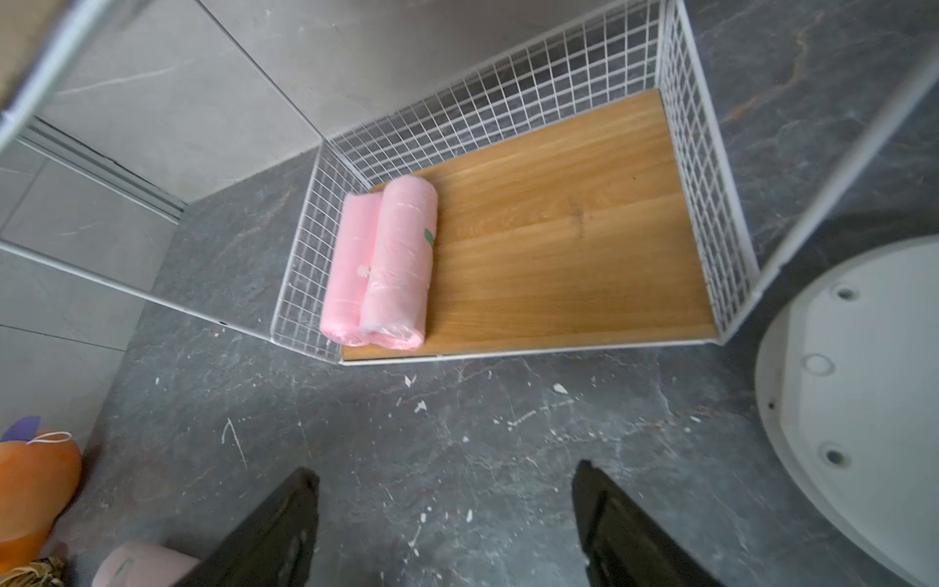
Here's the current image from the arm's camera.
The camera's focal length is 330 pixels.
distance from fingertips to the pale pink roll located at (402, 263)? Reply in plain English.
Answer:
Straight-line range from the fingertips to the pale pink roll located at (402, 263): 17.8 cm.
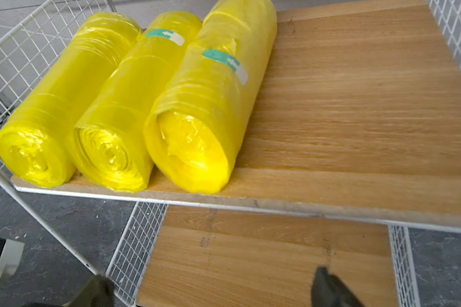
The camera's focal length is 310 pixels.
distance from fingertips to the teal sticker located at (214, 55)? Reply in plain English.
Answer:
Straight-line range from the fingertips to the teal sticker located at (214, 55): 11.0 cm.
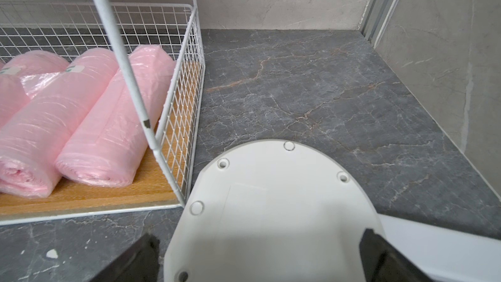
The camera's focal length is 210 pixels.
distance from fingertips to the pale pink roll located at (100, 157)? Reply in plain English.
Answer:
Straight-line range from the fingertips to the pale pink roll located at (100, 157): 13.5 cm.
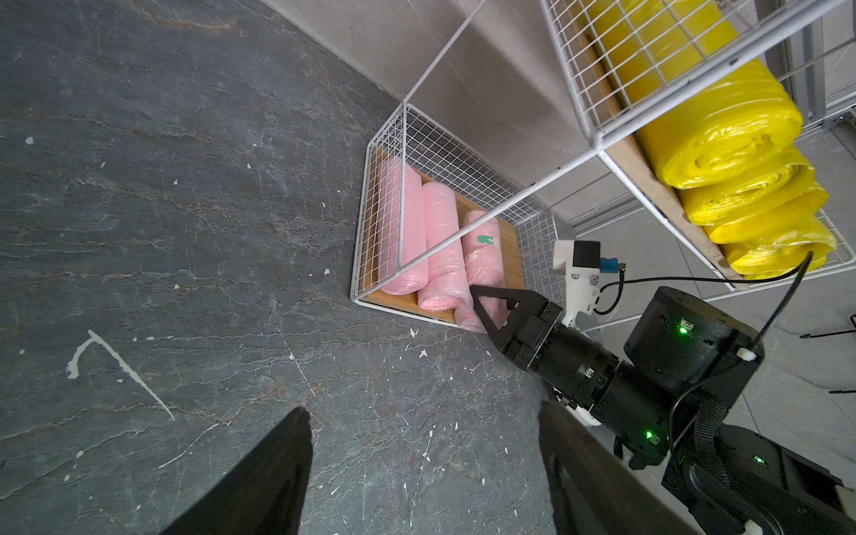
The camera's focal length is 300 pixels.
distance from fingertips to the yellow roll located at (711, 203)? Reply in plain English.
Answer:
Straight-line range from the fingertips to the yellow roll located at (711, 203): 20.6 cm.
